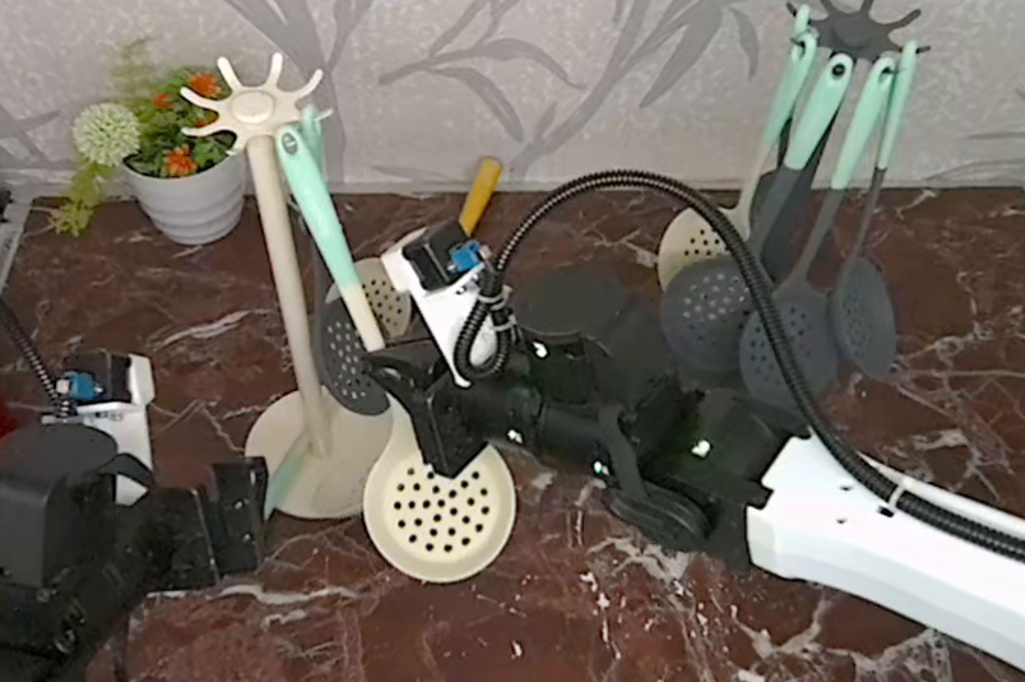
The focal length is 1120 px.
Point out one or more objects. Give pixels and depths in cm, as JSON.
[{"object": "dark grey utensil rack stand", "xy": [875, 35], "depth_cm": 77.5}, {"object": "potted artificial plant", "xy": [185, 187], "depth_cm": 109.0}]
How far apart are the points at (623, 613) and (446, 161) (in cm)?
53.7
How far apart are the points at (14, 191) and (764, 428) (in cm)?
97.3
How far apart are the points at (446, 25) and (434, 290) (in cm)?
54.1
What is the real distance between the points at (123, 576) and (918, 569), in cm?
39.9
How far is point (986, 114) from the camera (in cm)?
120.0
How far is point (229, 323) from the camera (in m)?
1.113
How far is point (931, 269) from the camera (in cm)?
116.7
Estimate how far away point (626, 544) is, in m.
0.966
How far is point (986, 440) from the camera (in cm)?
103.3
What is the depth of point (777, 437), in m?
0.567
